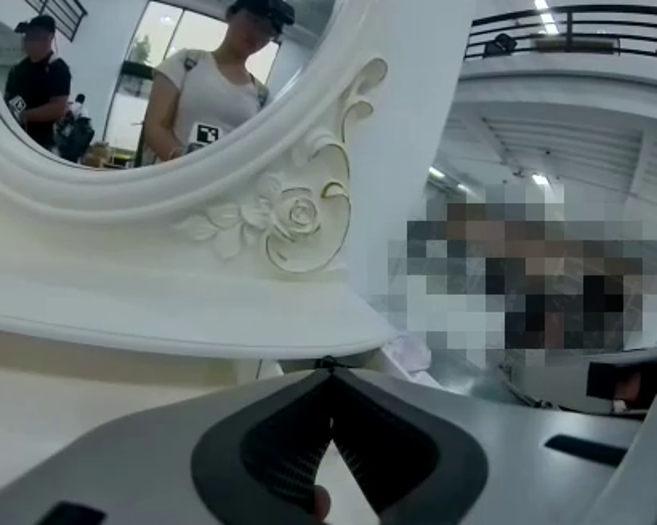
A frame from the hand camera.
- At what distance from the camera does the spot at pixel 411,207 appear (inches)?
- Approx. 17.6 inches
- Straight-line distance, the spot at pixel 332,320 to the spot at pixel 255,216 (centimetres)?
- Approx. 15.0 centimetres
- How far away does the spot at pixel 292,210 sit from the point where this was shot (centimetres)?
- Approx. 27.3 centimetres
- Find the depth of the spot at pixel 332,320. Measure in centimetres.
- Approx. 27.3 centimetres
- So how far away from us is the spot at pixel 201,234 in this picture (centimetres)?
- Approx. 25.3 centimetres
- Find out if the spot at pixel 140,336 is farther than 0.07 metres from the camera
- Yes
